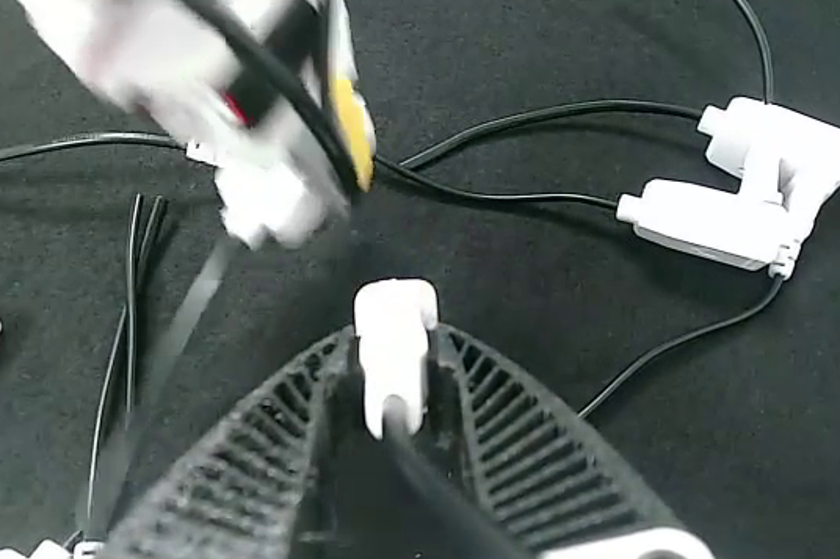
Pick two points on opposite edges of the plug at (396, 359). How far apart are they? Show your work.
Physical size ≈ 1.2 cm
Edge pixels: (359, 359), (427, 359)
Size in pixels = 427 − 359 = 68 px
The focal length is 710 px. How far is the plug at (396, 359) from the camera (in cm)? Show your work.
Depth = focal length × physical size ÷ size in pixels = 710 × 1.2 ÷ 68 = 12.5 cm
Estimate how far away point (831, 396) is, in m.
0.243
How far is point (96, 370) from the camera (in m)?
0.253
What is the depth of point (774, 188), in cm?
26.0
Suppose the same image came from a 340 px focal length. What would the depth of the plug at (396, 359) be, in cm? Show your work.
Depth = focal length × physical size ÷ size in pixels = 340 × 1.2 ÷ 68 = 6.0 cm
